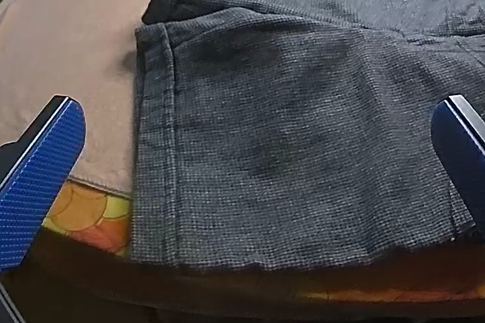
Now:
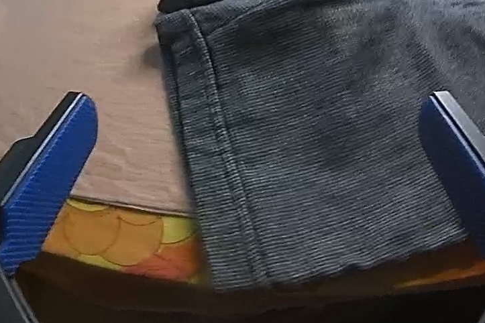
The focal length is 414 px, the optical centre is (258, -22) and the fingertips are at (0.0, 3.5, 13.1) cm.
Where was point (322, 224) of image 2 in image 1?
[239, 224]
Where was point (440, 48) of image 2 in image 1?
[385, 81]
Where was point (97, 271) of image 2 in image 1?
[46, 232]
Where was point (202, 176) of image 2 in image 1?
[145, 165]
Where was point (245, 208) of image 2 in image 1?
[173, 197]
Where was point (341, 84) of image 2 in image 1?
[281, 102]
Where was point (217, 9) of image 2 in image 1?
[187, 25]
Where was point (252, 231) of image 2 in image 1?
[174, 217]
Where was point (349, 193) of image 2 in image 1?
[270, 201]
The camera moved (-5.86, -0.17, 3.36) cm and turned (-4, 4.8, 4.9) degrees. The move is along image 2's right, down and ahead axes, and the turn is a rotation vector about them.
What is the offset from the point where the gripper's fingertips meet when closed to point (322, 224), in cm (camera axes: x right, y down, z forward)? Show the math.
Same point in image 1: (239, 224)
Lens distortion: too large to triangulate
Depth by eye: about 21.4 cm
Right of the camera: about 3.8 cm
Down from the camera: about 14.8 cm
Offset = (right, down, depth) - fingertips = (3.8, 14.8, 21.4) - (0.0, 3.5, 13.1) = (3.8, 11.3, 8.3) cm
Is that point where the fingertips would close? no
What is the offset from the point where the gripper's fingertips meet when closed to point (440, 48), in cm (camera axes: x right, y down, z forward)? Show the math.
Same point in image 1: (385, 81)
Lens distortion: too large to triangulate
Depth by eye: about 29.3 cm
Right of the camera: about 13.9 cm
Down from the camera: about 5.4 cm
Offset = (right, down, depth) - fingertips = (13.9, 5.4, 29.3) - (0.0, 3.5, 13.1) = (13.9, 1.9, 16.2) cm
Is that point where the fingertips would close? no
